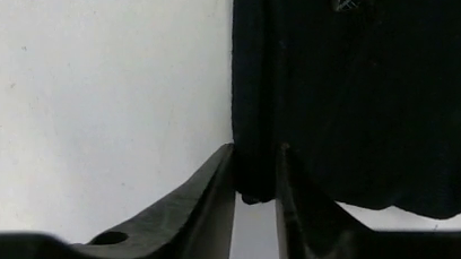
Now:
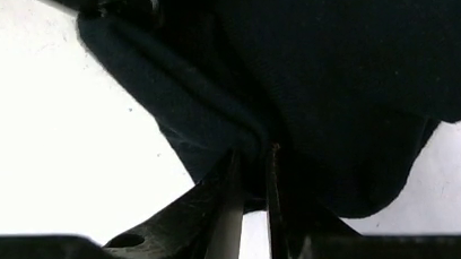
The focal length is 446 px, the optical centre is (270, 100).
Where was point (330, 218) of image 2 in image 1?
on the gripper
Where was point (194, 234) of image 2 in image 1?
on the gripper
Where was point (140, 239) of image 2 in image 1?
on the gripper
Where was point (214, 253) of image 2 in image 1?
on the gripper
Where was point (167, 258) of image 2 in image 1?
on the gripper
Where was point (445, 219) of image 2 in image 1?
out of view
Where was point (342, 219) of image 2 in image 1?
on the gripper
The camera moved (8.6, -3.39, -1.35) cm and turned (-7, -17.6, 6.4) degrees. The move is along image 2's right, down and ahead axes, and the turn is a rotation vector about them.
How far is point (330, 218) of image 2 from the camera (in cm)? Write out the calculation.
Same point in image 1: it moves with the camera, so can't triangulate
Estimated depth: about 8.7 cm
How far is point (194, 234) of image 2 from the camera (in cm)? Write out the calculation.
Same point in image 1: it moves with the camera, so can't triangulate
Estimated depth: about 8.1 cm
